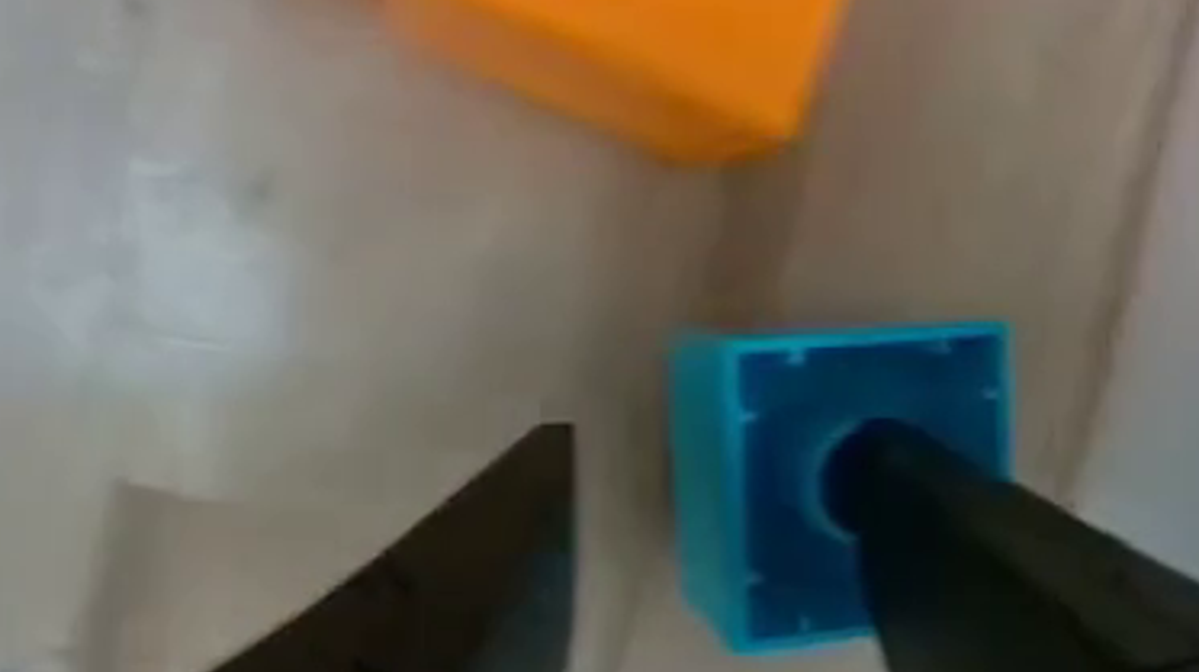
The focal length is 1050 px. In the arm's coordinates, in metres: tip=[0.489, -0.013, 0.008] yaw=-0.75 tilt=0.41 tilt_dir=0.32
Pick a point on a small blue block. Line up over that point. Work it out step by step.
Small blue block: pixel (776, 390)
Spot straight below the gripper: (739, 482)
Gap right in the picture ≈ 0.000 m
Gap up in the picture ≈ 0.010 m
Picture right, in the arm's axes = (cos(yaw), sin(yaw)) = (cos(-0.75), sin(-0.75)) = (0.732, -0.682)
Picture up, in the arm's axes = (-sin(yaw), cos(yaw)) = (0.682, 0.732)
Move = gap right · picture right + gap up · picture up = 0.000 · (0.732, -0.682) + 0.010 · (0.682, 0.732) = (0.007, 0.007) m
Goal = tip + move = (0.489, -0.013) + (0.007, 0.007) = (0.496, -0.006) m
Distance to move = √(0.007² + 0.007²) = 0.010 m
Already lined up (within 0.02 m)? 0.010 < 0.02, so yes
